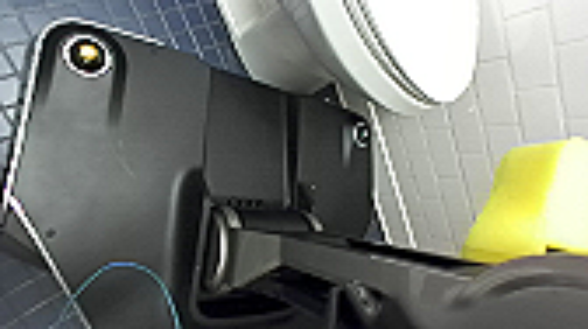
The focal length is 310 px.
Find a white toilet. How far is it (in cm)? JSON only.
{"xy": [393, 47], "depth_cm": 49.5}
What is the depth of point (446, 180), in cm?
93.4
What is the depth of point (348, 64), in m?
0.543
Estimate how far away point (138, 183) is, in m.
0.437
